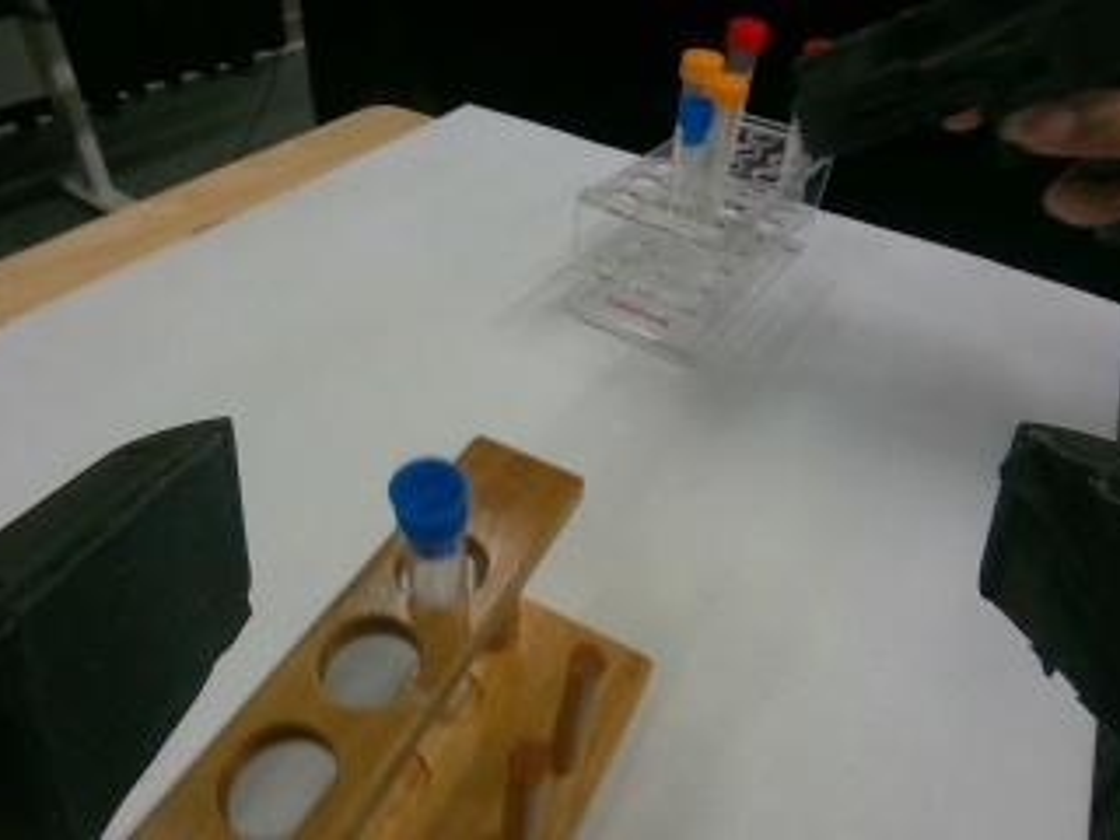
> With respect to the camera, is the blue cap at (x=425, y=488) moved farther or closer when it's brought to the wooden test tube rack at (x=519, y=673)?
farther
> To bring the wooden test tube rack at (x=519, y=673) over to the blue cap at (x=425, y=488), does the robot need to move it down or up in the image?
up
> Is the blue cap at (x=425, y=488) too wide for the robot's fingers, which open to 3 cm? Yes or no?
No.
